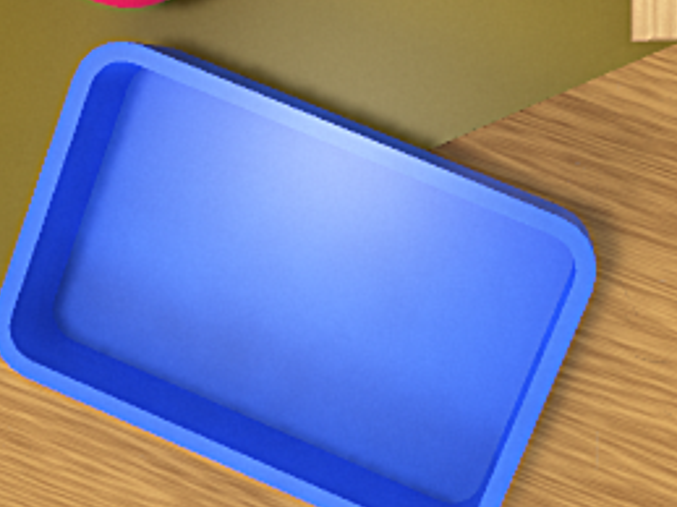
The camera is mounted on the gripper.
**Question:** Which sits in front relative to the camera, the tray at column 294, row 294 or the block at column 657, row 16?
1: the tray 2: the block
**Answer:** 2

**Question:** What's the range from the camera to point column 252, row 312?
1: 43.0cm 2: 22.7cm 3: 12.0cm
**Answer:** 1

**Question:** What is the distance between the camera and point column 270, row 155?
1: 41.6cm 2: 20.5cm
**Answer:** 1

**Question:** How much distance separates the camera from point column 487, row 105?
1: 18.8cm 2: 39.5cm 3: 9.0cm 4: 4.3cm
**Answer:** 2

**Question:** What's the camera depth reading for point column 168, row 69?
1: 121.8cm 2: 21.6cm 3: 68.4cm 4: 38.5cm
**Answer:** 4

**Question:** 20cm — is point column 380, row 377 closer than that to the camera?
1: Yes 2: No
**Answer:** 2

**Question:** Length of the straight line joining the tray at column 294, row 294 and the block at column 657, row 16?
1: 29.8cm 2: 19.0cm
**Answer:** 2

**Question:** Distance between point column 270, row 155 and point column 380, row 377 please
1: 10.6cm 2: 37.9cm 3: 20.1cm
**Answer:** 1

